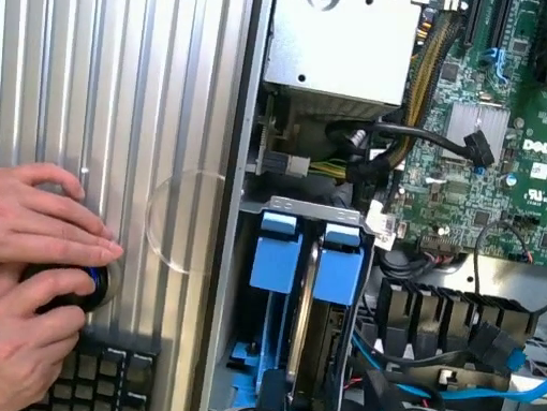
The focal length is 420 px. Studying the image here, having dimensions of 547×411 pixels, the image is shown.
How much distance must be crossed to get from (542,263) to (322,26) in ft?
0.93

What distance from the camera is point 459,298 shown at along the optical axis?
28.1 centimetres

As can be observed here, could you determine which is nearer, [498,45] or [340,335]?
[340,335]

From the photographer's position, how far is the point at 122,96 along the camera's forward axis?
37.5 cm

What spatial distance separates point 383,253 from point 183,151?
193 mm

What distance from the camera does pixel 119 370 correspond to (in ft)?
1.22

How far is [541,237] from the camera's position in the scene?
336mm

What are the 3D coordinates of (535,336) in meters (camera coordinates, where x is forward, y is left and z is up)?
(0.353, -0.231, -0.115)

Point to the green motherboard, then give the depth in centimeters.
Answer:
(513, 121), 32.7 centimeters

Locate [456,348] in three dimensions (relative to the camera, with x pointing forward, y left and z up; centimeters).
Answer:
(27.4, -12.4, -9.6)

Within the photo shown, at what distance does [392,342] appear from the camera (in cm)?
27.3

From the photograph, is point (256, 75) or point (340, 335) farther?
point (340, 335)

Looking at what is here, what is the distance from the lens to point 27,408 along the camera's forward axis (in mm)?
387

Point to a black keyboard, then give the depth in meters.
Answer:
(89, 396), 0.376 meters

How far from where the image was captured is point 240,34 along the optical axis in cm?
36.1

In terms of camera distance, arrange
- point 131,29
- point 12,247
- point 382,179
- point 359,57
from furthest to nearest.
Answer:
point 131,29, point 12,247, point 382,179, point 359,57

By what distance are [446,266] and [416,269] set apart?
0.04 meters

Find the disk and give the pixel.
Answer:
(299,322)

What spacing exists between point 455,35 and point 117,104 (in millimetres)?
278

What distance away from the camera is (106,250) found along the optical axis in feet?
1.20
